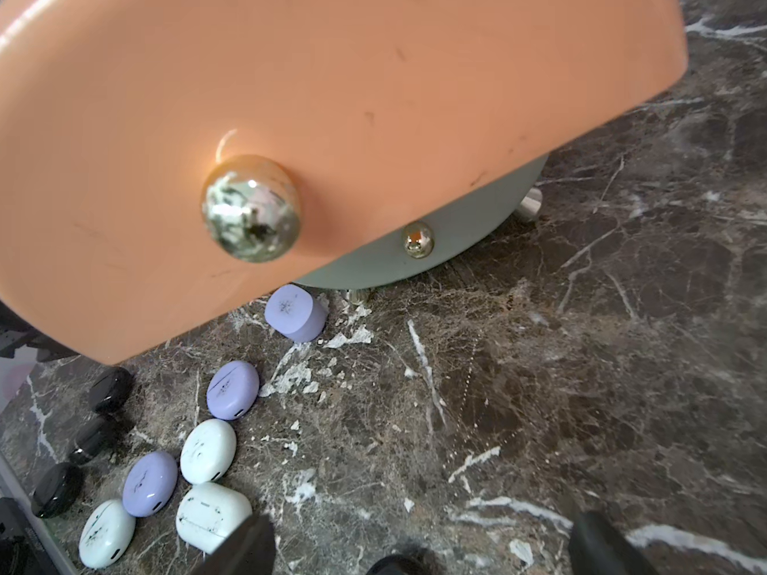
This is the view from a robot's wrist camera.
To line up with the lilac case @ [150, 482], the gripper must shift left.
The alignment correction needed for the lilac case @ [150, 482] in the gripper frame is 227 millimeters left and 175 millimeters down.
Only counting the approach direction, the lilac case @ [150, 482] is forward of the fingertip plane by 170 millimeters.
